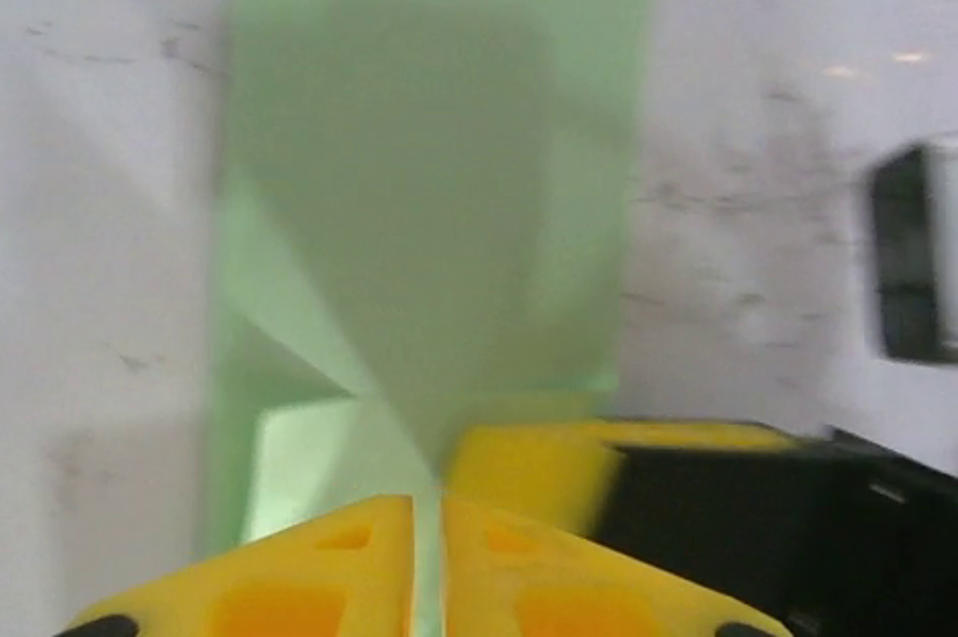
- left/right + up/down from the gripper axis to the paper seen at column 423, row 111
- left by 0.2 centimeters, then up by 2.7 centimeters
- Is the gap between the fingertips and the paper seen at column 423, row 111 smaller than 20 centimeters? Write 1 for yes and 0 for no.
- 1
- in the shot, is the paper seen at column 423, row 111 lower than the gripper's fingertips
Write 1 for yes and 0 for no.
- 0
